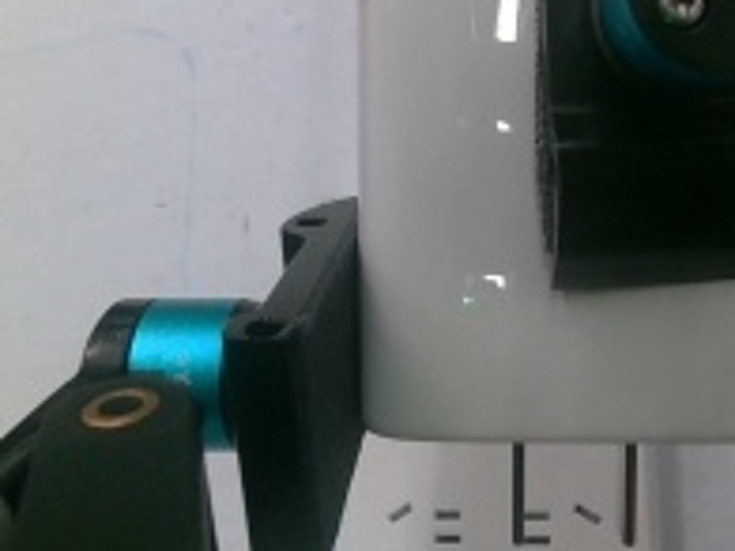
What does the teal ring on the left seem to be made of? Anodized metal
Please compute the straight-line distance between the point at (454, 213) and the spot at (597, 220). Roughly 1.7 cm in a straight line.
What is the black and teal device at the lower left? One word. Gripper
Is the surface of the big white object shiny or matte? Shiny
Would the point at (454, 213) be more than 6.6 cm from the camera in this shot? Answer yes or no. Yes.
